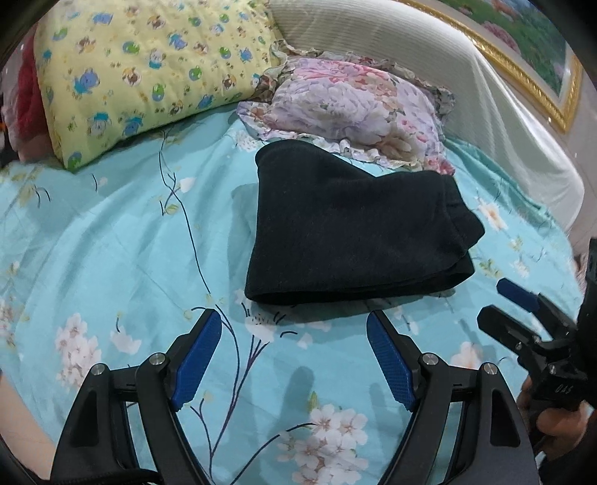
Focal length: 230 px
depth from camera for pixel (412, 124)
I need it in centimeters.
36.4 cm
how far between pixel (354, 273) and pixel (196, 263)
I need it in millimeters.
129 mm
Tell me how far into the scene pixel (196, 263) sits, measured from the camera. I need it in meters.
0.186 m
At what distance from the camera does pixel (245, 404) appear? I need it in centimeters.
12.4 cm
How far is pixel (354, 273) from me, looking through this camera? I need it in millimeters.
160 mm
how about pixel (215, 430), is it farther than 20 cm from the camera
no
